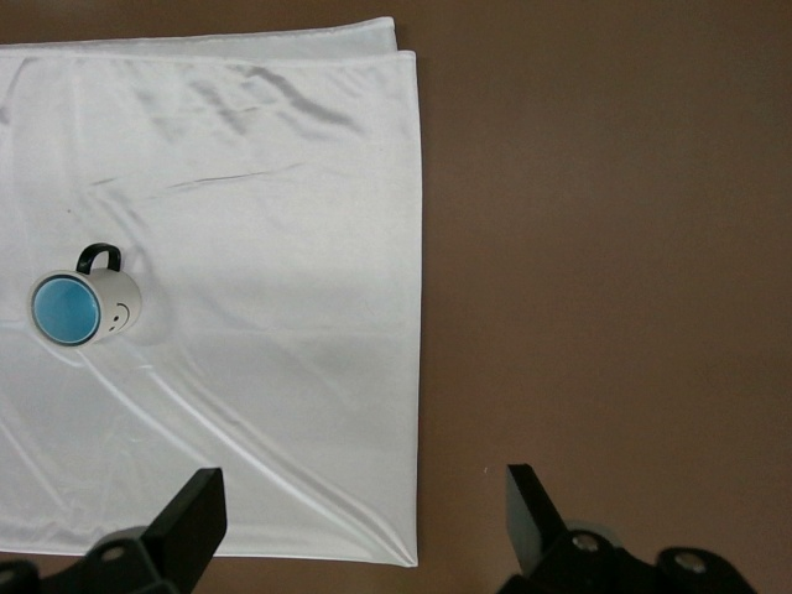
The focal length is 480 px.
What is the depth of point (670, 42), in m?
0.55
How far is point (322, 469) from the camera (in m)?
0.66
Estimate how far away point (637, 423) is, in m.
0.62
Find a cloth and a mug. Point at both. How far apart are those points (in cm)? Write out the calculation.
Cloth: pixel (245, 166), depth ≈ 59.7 cm
Mug: pixel (83, 306), depth ≈ 55.1 cm
Offset in the image plane ≈ 24.7 cm
Depth offset = 59.7 − 55.1 = 4.6 cm
Total distance = √(offset in the image plane² + depth offset²) = √(24.7² + 4.6²) = 25.1 cm
